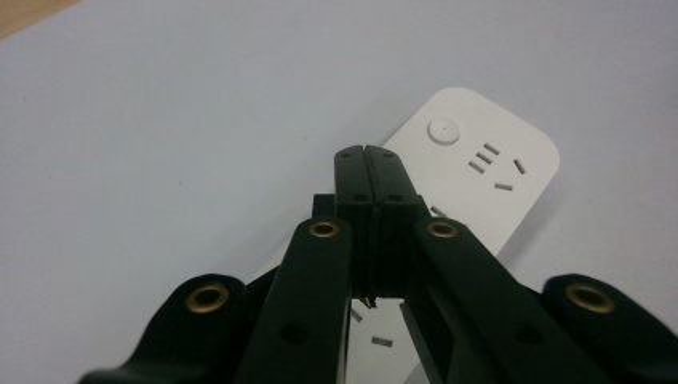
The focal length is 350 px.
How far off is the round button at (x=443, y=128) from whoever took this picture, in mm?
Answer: 167 millimetres
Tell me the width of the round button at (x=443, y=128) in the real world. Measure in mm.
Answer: 15 millimetres
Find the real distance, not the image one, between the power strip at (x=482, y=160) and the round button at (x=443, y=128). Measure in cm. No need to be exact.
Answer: 2 centimetres
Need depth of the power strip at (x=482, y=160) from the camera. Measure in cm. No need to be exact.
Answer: 16 centimetres
